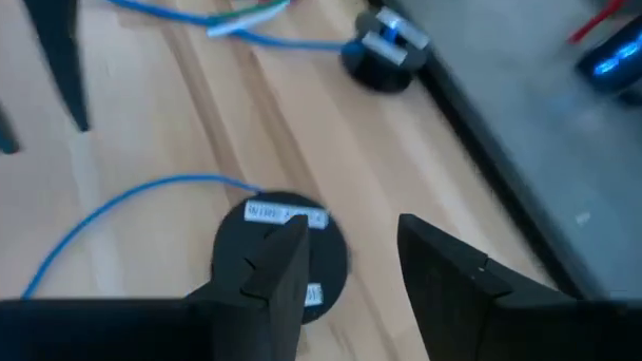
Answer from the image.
Point (72, 261) or point (466, 34), which one's closer? Tell me briefly.
I'd say point (72, 261).
From this vantage point, how far off is point (278, 293)? Tell me briefly.
It's 2.5 inches away.
Which of these two is further from the camera: point (123, 225), point (535, 139)? Tell me briefly.
It would be point (535, 139).
